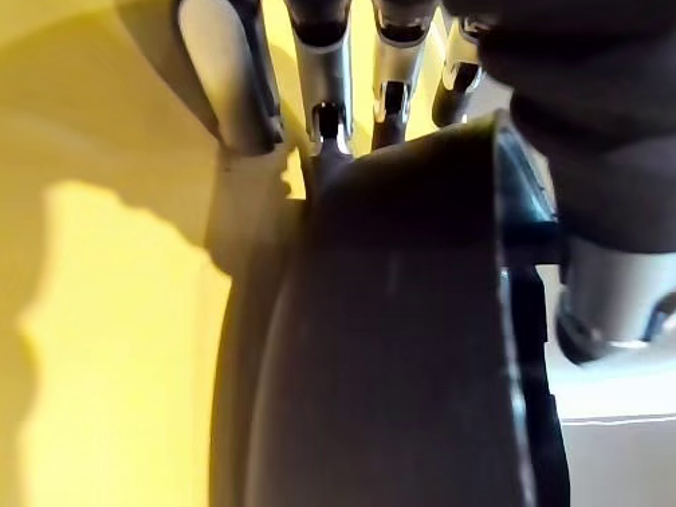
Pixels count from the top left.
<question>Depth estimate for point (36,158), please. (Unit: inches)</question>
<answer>3.2 inches</answer>
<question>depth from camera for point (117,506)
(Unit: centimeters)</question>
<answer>8.7 centimeters</answer>
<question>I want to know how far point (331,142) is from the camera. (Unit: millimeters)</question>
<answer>138 millimeters</answer>
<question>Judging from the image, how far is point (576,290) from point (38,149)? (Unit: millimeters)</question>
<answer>108 millimeters</answer>
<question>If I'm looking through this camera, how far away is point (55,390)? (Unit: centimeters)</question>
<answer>7.8 centimeters</answer>
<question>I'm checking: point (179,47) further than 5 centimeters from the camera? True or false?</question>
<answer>True</answer>
